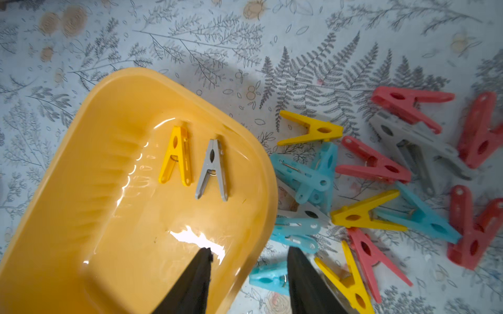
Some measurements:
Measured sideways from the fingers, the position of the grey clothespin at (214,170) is 35 millimetres left.
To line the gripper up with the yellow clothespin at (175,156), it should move 75 millimetres left and 9 millimetres up.
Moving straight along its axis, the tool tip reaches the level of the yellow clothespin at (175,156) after 96 millimetres.
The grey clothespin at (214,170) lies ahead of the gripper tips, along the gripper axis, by 84 millimetres.
